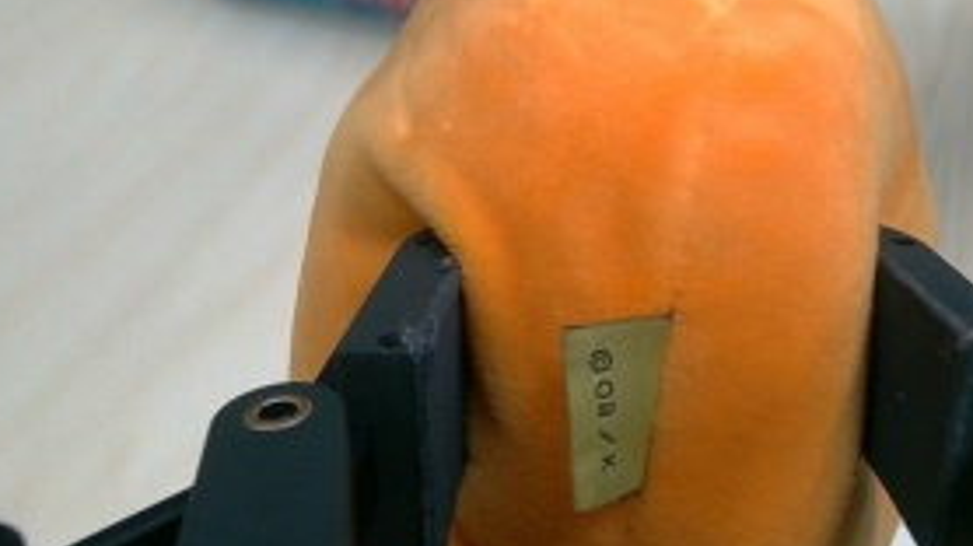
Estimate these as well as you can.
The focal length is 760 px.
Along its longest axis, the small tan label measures 1.9 cm.
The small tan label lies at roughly 7.7 cm from the camera.
